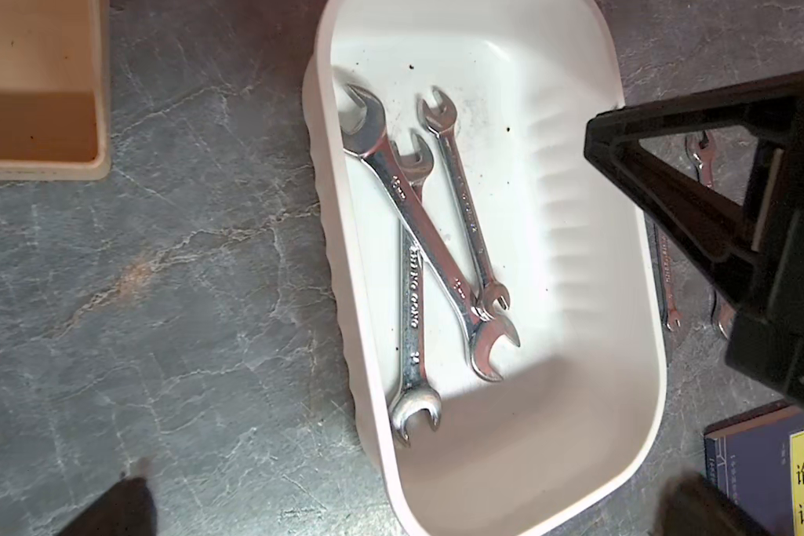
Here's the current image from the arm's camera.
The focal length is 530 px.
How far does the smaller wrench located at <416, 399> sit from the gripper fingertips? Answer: Looks like 18.4 cm.
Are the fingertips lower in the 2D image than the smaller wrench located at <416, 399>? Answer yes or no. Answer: Yes.
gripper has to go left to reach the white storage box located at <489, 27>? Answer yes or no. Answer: no
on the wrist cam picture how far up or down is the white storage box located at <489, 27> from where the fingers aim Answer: Go 3.5 cm up.
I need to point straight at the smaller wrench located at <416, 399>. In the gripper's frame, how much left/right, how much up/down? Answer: It's 0.5 cm right and 12.1 cm down in the gripper's frame.
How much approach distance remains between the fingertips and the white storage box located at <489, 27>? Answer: 25.0 cm more.
